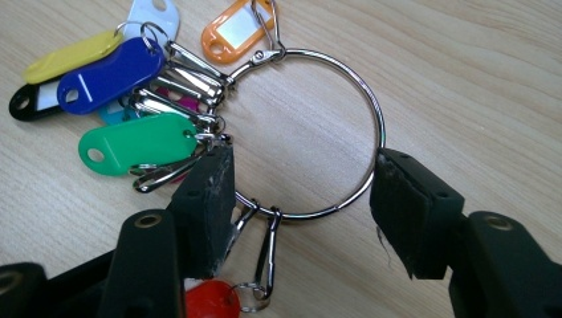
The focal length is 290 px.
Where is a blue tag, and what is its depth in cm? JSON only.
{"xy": [92, 85], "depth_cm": 11.7}
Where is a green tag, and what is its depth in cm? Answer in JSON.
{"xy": [153, 139], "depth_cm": 11.6}
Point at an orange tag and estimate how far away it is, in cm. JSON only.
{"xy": [232, 32], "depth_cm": 14.4}
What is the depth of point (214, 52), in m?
0.142
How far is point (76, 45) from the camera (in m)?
0.125
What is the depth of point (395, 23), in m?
0.163
